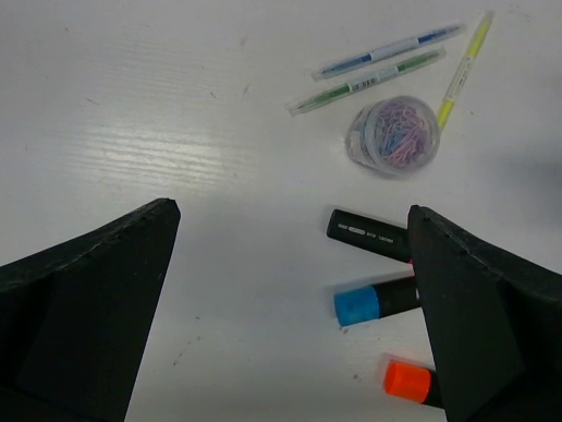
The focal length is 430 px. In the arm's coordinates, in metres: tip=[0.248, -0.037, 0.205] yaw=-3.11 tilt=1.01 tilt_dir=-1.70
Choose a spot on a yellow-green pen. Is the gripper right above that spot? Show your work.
Yellow-green pen: pixel (479, 35)
Going straight down, the gripper lands at: (241, 210)
Gap right in the image ≈ 0.217 m
Gap up in the image ≈ 0.163 m
Image right, in the arm's axes = (cos(yaw), sin(yaw)) = (cos(-3.11), sin(-3.11)) = (-1.000, -0.032)
Image up, in the arm's axes = (-sin(yaw), cos(yaw)) = (0.032, -1.000)
Move = gap right × image right + gap up × image up = 0.217 × (-1.000, -0.032) + 0.163 × (0.032, -1.000) = (-0.212, -0.170) m
New position = tip + move = (0.248, -0.037) + (-0.212, -0.170) = (0.036, -0.207) m
Distance to move = √((-0.212)² + (-0.170)²) = 0.272 m
Lined up (within 0.02 m)? 0.272 ≥ 0.02, so no
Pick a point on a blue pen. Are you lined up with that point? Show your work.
Blue pen: pixel (407, 45)
Going straight down, the gripper lands at: (241, 210)
Gap right in the image ≈ 0.144 m
Gap up in the image ≈ 0.147 m
Image right, in the arm's axes = (cos(yaw), sin(yaw)) = (cos(-3.11), sin(-3.11)) = (-1.000, -0.032)
Image up, in the arm's axes = (-sin(yaw), cos(yaw)) = (0.032, -1.000)
Move = gap right × image right + gap up × image up = 0.144 × (-1.000, -0.032) + 0.147 × (0.032, -1.000) = (-0.139, -0.152) m
New position = tip + move = (0.248, -0.037) + (-0.139, -0.152) = (0.109, -0.189) m
Distance to move = √((-0.139)² + (-0.152)²) = 0.206 m
Lined up (within 0.02 m)? 0.206 ≥ 0.02, so no
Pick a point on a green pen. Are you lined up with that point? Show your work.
Green pen: pixel (320, 99)
Going straight down, the gripper lands at: (241, 210)
Gap right in the image ≈ 0.064 m
Gap up in the image ≈ 0.092 m
Image right, in the arm's axes = (cos(yaw), sin(yaw)) = (cos(-3.11), sin(-3.11)) = (-1.000, -0.032)
Image up, in the arm's axes = (-sin(yaw), cos(yaw)) = (0.032, -1.000)
Move = gap right × image right + gap up × image up = 0.064 × (-1.000, -0.032) + 0.092 × (0.032, -1.000) = (-0.061, -0.094) m
New position = tip + move = (0.248, -0.037) + (-0.061, -0.094) = (0.187, -0.131) m
Distance to move = √((-0.061)² + (-0.094)²) = 0.112 m
Lined up (within 0.02 m)? 0.112 ≥ 0.02, so no
